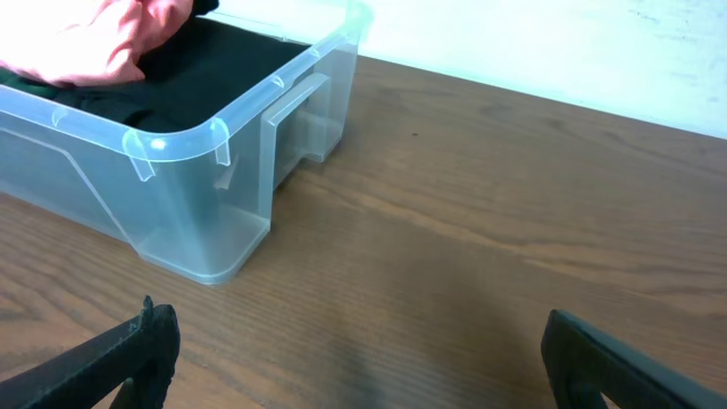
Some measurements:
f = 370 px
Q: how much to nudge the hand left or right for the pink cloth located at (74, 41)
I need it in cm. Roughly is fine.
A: Estimate: 20 cm left.
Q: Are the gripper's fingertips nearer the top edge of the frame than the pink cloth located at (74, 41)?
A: No.
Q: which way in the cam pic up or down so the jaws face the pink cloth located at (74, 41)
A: Camera frame says up.
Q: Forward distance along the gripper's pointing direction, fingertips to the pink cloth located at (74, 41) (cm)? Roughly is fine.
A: Roughly 20 cm.
